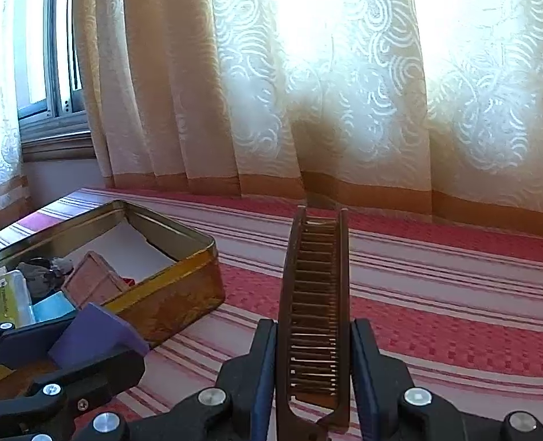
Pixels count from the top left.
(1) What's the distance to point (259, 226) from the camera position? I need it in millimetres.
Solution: Somewhere near 420mm.
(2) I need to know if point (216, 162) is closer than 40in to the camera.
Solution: Yes.
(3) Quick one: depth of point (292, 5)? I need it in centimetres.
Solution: 37.7cm or so.
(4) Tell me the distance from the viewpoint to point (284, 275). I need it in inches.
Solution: About 5.1in.
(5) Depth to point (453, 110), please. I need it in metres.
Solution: The depth is 0.340m.
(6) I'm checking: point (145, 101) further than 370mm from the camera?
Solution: Yes.
